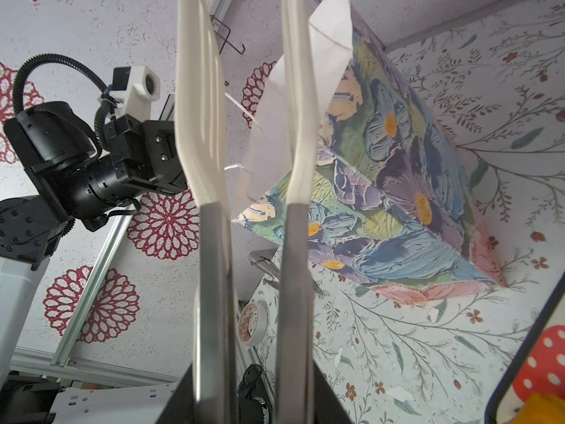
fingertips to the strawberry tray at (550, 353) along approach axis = 8.3 centimetres
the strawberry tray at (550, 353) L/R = Right
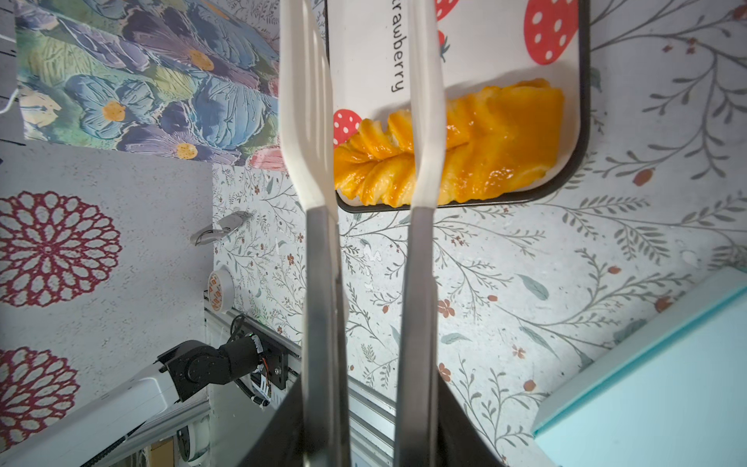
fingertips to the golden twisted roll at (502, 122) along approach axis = 13.2 centimetres
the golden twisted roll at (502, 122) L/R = Right
